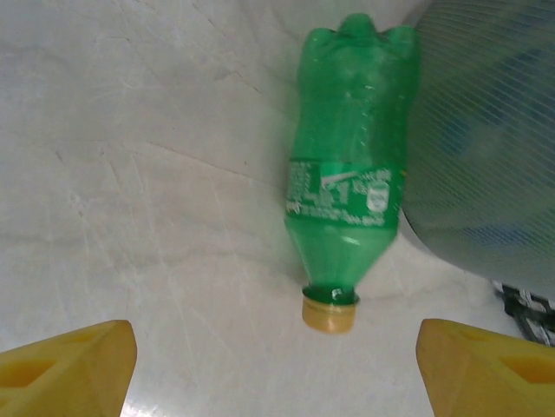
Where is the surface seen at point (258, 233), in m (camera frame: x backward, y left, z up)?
(-0.203, 0.008, -0.014)

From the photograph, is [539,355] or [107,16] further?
[107,16]

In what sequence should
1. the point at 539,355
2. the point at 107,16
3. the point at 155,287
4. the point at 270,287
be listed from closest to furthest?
the point at 539,355
the point at 107,16
the point at 155,287
the point at 270,287

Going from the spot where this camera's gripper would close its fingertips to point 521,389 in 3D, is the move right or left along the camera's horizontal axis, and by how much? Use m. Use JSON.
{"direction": "right", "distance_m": 0.042}

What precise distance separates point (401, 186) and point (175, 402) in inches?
6.80

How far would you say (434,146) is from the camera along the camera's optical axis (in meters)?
0.184

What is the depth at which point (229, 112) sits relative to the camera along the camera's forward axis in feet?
0.607

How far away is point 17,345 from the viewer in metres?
0.156

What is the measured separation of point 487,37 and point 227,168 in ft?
0.470

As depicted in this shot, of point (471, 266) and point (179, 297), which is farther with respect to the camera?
point (471, 266)

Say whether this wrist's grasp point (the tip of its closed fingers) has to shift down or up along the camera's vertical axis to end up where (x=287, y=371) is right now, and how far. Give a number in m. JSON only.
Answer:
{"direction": "down", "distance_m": 0.073}

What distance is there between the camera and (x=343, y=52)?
15.9cm

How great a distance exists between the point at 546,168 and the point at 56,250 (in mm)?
214

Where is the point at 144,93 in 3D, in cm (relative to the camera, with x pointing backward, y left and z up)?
(-16.5, 6.2, 5.7)

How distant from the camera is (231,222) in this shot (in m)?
0.194

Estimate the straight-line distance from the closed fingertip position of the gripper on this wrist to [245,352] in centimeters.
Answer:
13.0

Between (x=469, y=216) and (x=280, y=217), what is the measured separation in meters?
0.104

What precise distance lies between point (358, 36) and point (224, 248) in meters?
0.128

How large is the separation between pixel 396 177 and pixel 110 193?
0.455ft

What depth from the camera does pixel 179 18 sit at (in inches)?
6.58

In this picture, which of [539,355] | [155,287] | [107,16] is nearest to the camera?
[539,355]

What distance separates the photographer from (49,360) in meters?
0.069

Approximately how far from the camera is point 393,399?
0.914 ft

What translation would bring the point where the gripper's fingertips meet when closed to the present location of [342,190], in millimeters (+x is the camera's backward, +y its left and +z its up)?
(-66, -32, 44)

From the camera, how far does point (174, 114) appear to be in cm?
17.3

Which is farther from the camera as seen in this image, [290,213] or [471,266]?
[471,266]

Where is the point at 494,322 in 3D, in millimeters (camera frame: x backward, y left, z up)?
(-331, -218, -111)
